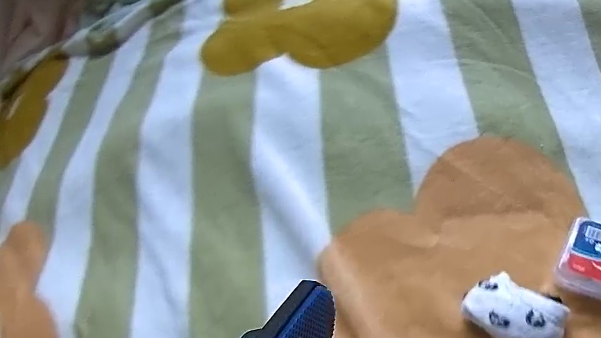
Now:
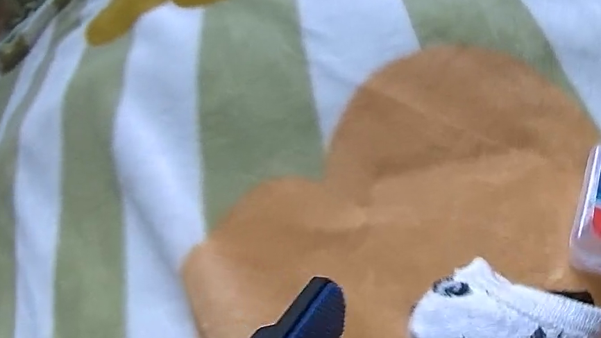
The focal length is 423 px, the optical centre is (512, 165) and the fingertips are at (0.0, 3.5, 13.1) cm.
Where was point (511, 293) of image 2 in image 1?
[519, 292]
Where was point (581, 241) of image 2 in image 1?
[560, 270]
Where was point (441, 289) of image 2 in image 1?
[483, 285]
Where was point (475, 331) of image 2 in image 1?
[498, 308]
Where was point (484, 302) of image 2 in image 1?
[504, 294]
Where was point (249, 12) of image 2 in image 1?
[357, 83]
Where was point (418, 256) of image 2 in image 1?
[468, 266]
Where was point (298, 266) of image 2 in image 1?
[392, 265]
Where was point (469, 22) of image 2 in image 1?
[512, 121]
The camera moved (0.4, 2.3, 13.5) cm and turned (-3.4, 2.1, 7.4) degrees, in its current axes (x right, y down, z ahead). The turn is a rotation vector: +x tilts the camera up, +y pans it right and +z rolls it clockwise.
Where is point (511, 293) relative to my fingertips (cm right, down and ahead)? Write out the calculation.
In image 1: (519, 292)
Lens distortion: too large to triangulate
Depth ≈ 13.8 cm
Right of the camera = (x - centre x) · depth / focal length = (511 - 512) · 13.8 / 423 = 0.0 cm
Down from the camera = (y - centre y) · depth / focal length = (293 - 165) · 13.8 / 423 = 4.2 cm
From the fingertips = (right, down, depth) - fingertips = (0.0, 4.2, 13.8) - (0.0, 3.5, 13.1) = (0.0, 0.7, 0.7) cm
If I closed now, would that point be between the fingertips? maybe
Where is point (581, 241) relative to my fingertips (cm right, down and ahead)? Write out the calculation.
In image 1: (560, 270)
Lens distortion: small
Without the rotation = (560, 270) rotated by (3.4, -2.1, -7.4) degrees = (555, 238)
Shift in x = 555 - 581 = -26 px
Pixels from centre = 555 - 512 = 43 px
Depth = (focal length · move right - pixels from centre · move ahead) / shift = (423 · 0.4 - 43 · 13.5) / (-26) = (169.2 - 580.5) / (-26) = -411.3 / (-26) = 15.8 cm
Right of the camera = (x - centre x) · depth / focal length = (581 - 512) · 15.8 / 423 = 2.6 cm
Down from the camera = (y - centre y) · depth / focal length = (241 - 165) · 15.8 / 423 = 2.8 cm
From the fingertips = (right, down, depth) - fingertips = (2.6, 2.8, 15.8) - (0.0, 3.5, 13.1) = (2.6, -0.7, 2.7) cm
If I closed now, would that point be between the fingertips? no
